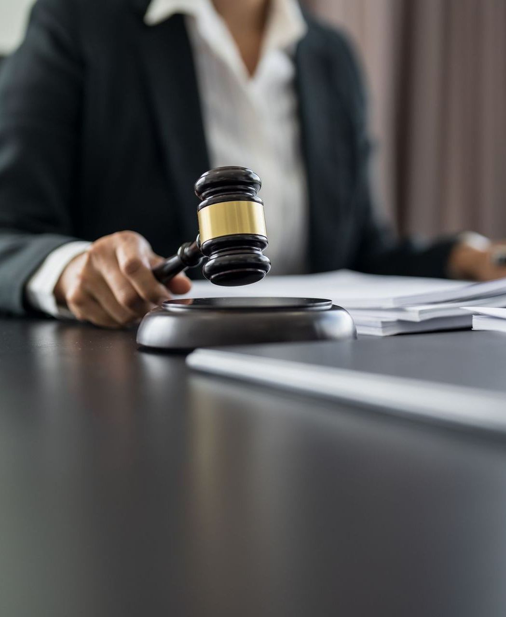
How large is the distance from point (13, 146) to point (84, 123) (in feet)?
0.61

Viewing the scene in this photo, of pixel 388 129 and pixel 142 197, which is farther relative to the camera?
pixel 388 129

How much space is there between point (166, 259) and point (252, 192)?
0.15 meters

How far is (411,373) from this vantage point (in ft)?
0.79

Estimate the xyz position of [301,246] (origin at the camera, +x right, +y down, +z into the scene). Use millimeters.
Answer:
(112, -143, 1448)

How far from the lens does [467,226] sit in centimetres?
249

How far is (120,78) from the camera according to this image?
3.95ft

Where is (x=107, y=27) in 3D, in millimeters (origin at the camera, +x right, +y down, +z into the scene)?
(-284, -550, 1230)

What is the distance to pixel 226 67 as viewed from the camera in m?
1.30

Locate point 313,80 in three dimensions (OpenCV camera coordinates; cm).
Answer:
(14, -53, 147)

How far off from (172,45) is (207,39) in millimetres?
71

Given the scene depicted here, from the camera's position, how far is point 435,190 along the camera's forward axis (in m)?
2.47

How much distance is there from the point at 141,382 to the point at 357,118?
142 cm

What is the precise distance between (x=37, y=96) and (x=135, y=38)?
0.26m

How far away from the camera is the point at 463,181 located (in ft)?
8.14

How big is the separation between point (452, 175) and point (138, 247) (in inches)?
83.5

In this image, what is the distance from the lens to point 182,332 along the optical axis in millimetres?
384

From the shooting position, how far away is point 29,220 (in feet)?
3.33

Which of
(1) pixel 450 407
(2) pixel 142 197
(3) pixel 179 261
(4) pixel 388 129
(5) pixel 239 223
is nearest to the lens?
(1) pixel 450 407

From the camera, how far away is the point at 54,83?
44.3 inches

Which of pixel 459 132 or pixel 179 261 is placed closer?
pixel 179 261

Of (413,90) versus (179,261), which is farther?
(413,90)

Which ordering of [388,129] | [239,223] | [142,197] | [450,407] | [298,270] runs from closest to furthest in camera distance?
[450,407] → [239,223] → [142,197] → [298,270] → [388,129]
